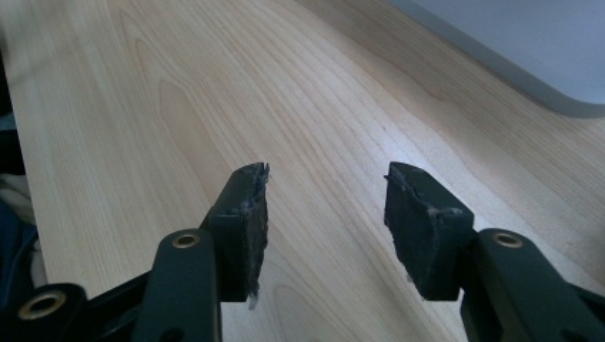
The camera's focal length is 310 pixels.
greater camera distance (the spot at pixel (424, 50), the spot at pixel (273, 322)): The spot at pixel (424, 50)
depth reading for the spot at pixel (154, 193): 7.9 inches
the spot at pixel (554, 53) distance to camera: 6.0 inches
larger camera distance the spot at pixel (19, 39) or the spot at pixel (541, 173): The spot at pixel (19, 39)
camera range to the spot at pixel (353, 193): 6.4 inches
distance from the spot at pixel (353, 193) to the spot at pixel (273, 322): 3.0 inches
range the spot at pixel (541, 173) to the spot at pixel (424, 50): 3.6 inches
